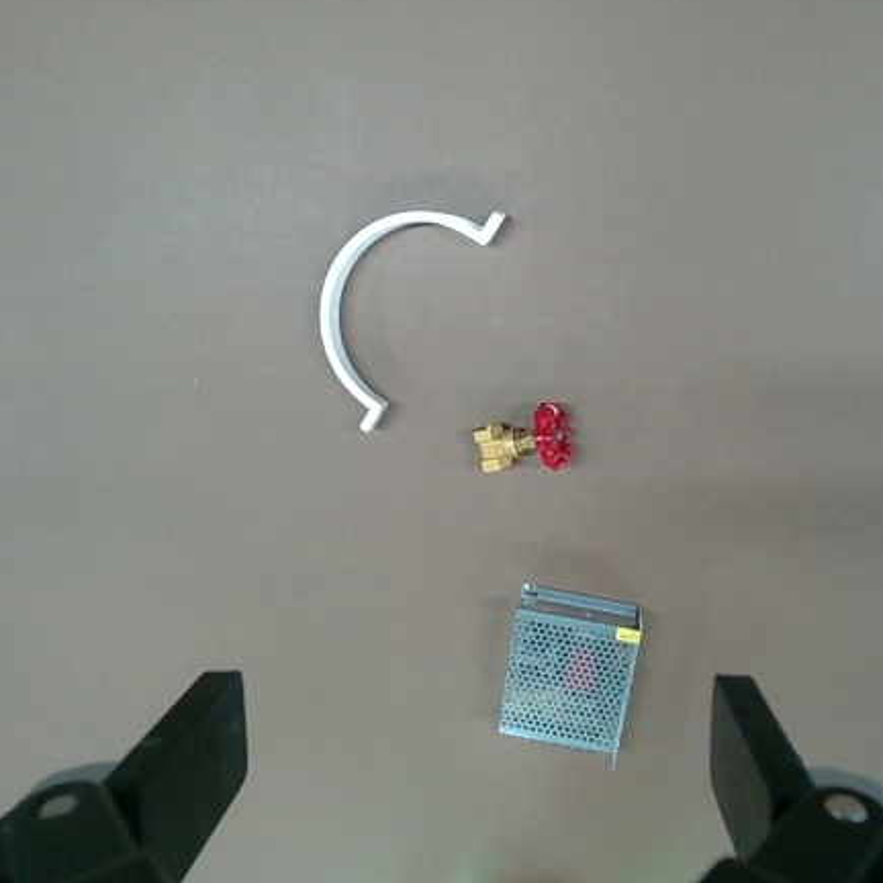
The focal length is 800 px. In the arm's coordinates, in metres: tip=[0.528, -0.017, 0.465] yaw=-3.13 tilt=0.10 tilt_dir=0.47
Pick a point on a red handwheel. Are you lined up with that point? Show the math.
Red handwheel: at (554, 446)
Spot straight below the gripper: (567, 422)
Gap right in the picture ≈ -0.009 m
Gap up in the picture ≈ -0.016 m
Picture right, in the arm's axes = (cos(yaw), sin(yaw)) = (cos(-3.13), sin(-3.13)) = (-1.000, -0.012)
Picture up, in the arm's axes = (-sin(yaw), cos(yaw)) = (0.012, -1.000)
Move = gap right × picture right + gap up × picture up = -0.009 × (-1.000, -0.012) + (-0.016) × (0.012, -1.000) = (0.009, 0.016) m
New position = tip + move = (0.528, -0.017) + (0.009, 0.016) = (0.537, -0.001) m
Distance to move = √(0.009² + 0.016²) = 0.018 m
Lined up (within 0.02 m)? 0.018 < 0.02, so yes
